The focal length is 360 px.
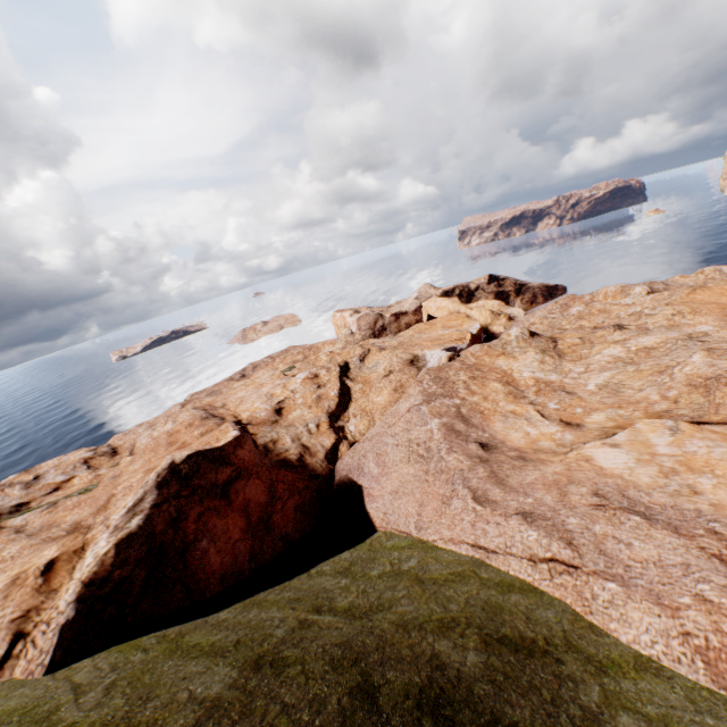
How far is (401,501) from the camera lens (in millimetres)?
24172

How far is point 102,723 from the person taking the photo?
793 centimetres

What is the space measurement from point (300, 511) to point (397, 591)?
37.1 ft

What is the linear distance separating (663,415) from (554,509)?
465 inches

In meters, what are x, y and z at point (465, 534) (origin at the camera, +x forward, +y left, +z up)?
(18.56, -5.19, -8.73)

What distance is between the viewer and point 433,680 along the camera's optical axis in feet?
33.3

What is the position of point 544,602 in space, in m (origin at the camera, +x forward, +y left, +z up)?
(14.22, -7.09, -9.35)

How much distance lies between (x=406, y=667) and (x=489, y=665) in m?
2.65

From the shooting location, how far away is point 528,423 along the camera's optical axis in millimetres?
26109

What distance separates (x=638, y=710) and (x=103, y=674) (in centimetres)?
1482

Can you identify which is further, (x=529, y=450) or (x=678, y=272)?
(x=678, y=272)

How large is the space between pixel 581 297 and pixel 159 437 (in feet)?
195

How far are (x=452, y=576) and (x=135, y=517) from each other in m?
14.1

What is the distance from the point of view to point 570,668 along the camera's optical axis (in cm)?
1142

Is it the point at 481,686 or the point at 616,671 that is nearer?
the point at 481,686

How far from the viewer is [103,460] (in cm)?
3781

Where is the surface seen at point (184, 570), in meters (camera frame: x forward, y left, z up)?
(15.75, 7.75, -8.98)

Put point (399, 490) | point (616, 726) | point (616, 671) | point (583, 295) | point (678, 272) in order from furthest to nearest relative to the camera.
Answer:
point (678, 272), point (583, 295), point (399, 490), point (616, 671), point (616, 726)

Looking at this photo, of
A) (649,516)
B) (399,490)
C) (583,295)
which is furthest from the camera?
(583,295)

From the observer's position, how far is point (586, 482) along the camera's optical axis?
18.5 meters

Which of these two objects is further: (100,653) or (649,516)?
(649,516)

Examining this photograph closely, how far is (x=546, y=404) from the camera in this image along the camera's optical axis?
1110 inches

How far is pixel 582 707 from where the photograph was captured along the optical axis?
10.2 metres
